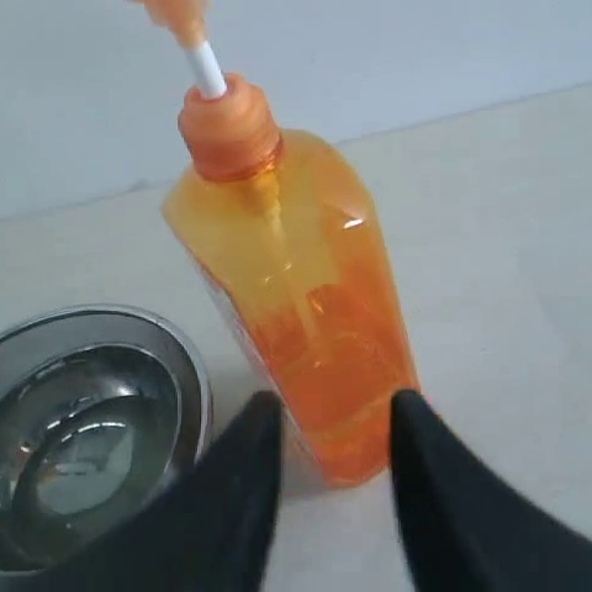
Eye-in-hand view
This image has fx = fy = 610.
For the fingers to line up with the orange soap bottle at pixel 299,283, the hand should shift 0.014 meters to the left.
Along the gripper's pointing direction, the orange soap bottle at pixel 299,283 lies ahead of the fingertips by 0.123 meters.
